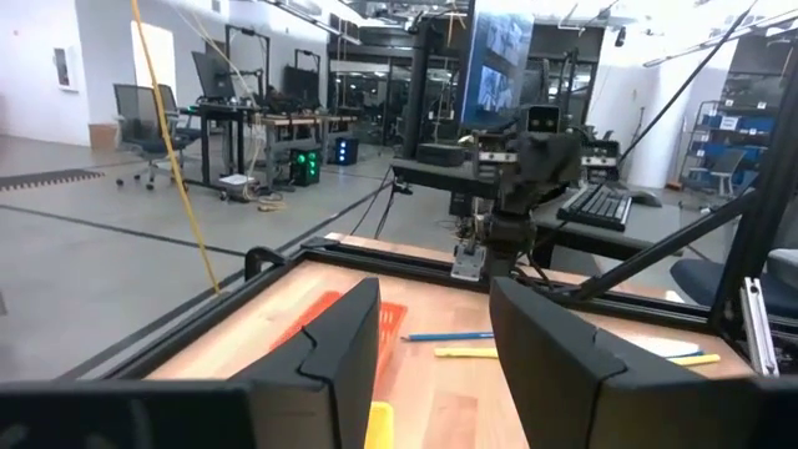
The correct sideways move for the gripper to avoid the yellow basket at column 380, row 424 is to the right.
The orange tray at column 392, row 311 is offset from the yellow basket at column 380, row 424, in the camera's directions, by 0.5cm right, 6.3cm up and 17.3cm forward.
